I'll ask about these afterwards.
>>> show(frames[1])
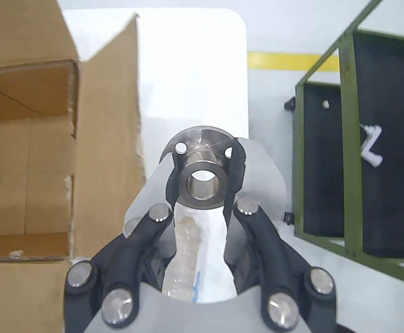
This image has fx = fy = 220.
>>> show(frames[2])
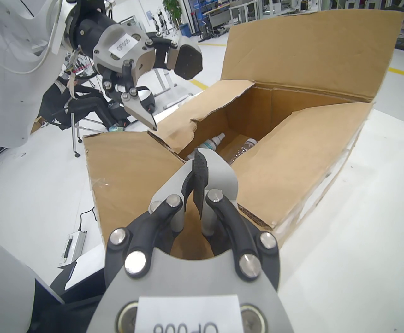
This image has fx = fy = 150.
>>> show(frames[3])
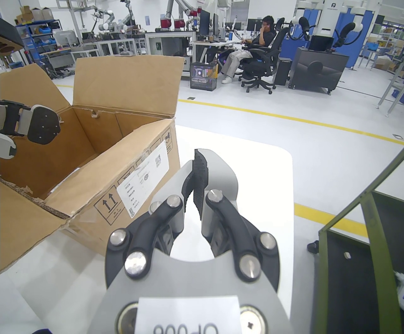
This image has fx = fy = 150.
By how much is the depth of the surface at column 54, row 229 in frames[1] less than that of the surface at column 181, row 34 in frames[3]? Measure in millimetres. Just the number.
2481

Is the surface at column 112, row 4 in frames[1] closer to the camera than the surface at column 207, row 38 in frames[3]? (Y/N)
Y

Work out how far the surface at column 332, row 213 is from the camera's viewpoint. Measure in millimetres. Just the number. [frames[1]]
868

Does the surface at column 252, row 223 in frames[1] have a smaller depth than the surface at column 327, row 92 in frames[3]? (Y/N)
Y

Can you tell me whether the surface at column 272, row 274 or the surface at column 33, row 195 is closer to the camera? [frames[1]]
surface at column 272, row 274

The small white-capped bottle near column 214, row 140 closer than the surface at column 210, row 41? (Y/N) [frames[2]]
Y

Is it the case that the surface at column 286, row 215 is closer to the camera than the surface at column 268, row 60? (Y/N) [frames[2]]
Y

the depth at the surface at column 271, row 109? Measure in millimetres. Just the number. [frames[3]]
2166

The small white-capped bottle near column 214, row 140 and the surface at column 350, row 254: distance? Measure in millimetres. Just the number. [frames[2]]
331

